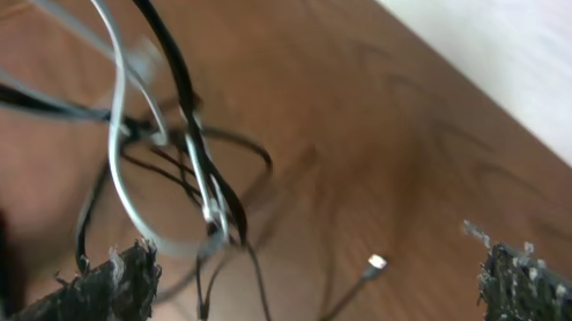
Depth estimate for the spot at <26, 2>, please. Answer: It's roughly 83.3 centimeters from the lens.
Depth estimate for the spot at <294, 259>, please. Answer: It's roughly 50.4 centimeters from the lens.
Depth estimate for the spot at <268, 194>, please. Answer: It's roughly 55.3 centimeters from the lens.
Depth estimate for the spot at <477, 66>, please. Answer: It's roughly 56.8 centimeters from the lens.
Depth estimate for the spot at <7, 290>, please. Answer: It's roughly 53.2 centimeters from the lens.
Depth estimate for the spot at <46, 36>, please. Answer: It's roughly 79.4 centimeters from the lens.
